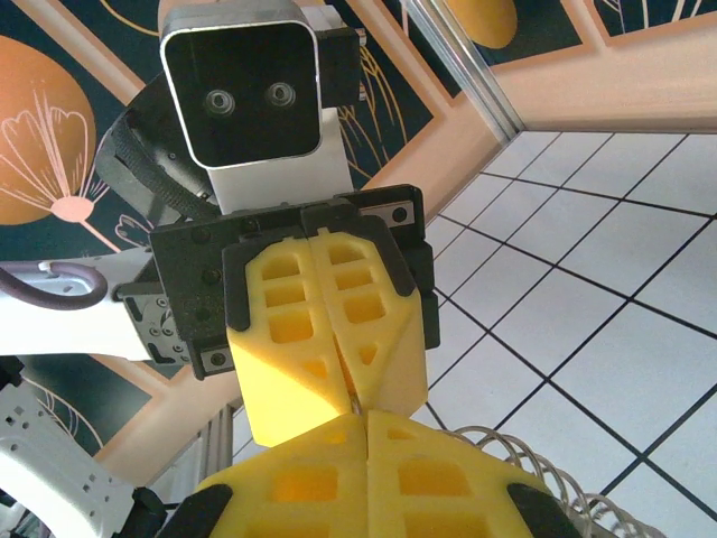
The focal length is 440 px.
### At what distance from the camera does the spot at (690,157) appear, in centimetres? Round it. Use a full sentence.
The depth of the spot at (690,157) is 44 centimetres.

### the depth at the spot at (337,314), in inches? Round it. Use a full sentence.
The z-distance from the camera to the spot at (337,314) is 4 inches.

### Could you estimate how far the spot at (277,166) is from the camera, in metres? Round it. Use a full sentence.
The range from the camera to the spot at (277,166) is 0.17 metres.

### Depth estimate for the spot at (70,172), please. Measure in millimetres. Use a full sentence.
Looking through the camera, the spot at (70,172) is about 651 millimetres away.

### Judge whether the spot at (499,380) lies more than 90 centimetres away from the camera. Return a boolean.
False

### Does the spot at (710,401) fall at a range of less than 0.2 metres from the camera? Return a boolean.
False

